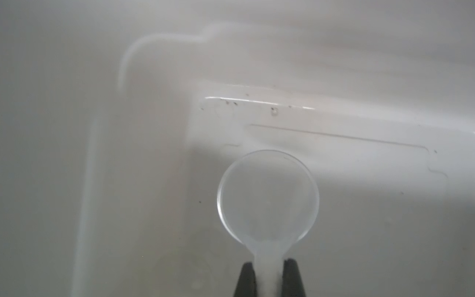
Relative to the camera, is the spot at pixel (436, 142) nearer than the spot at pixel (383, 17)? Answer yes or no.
no

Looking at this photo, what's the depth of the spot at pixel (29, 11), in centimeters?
8.4 centimetres

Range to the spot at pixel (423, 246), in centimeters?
21.5 centimetres

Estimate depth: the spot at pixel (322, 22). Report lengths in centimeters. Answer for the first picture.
9.2 centimetres

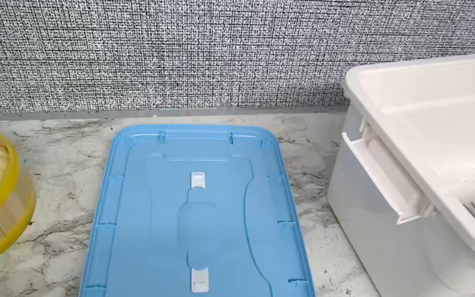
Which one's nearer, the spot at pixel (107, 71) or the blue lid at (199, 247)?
the blue lid at (199, 247)

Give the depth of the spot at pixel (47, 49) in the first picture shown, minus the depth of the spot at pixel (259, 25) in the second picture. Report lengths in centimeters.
-46.9 centimetres

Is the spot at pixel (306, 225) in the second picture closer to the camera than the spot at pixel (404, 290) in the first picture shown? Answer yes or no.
no

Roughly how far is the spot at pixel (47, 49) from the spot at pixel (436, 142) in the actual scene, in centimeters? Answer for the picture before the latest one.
27.7 centimetres

